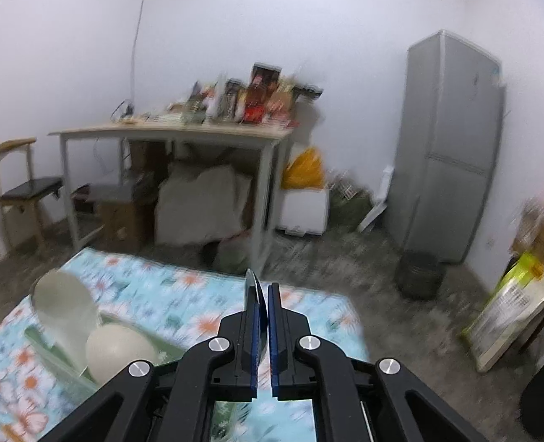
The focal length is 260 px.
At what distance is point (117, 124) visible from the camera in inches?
39.11

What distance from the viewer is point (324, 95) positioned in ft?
6.278

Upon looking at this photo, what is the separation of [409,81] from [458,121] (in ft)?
2.019

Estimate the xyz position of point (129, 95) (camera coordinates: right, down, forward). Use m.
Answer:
(-1.408, -1.280, 2.091)

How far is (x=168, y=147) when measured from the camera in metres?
2.048

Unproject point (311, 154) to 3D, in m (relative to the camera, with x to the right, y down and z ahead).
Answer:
(0.298, -0.503, 1.886)

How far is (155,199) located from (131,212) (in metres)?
0.161

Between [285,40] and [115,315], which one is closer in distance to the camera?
[115,315]

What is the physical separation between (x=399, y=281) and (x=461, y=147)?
3.256 feet

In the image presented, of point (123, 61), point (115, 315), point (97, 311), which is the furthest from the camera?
point (123, 61)

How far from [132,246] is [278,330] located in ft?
4.827

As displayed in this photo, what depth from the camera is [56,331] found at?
0.497ft

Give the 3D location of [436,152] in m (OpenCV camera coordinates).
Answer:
(1.064, -0.447, 1.383)

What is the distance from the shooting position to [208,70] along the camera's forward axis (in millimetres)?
1939

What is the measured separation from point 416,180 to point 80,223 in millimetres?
2424

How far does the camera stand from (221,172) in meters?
1.500

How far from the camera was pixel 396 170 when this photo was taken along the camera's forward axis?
1.905 metres

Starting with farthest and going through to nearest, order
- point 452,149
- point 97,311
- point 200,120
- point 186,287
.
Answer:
point 452,149 → point 200,120 → point 186,287 → point 97,311

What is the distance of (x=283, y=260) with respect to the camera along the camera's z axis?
1.493 meters

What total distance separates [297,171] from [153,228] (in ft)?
3.440

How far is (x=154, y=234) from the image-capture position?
148.5 centimetres

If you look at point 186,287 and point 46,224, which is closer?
point 186,287

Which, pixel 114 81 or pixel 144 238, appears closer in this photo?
pixel 144 238
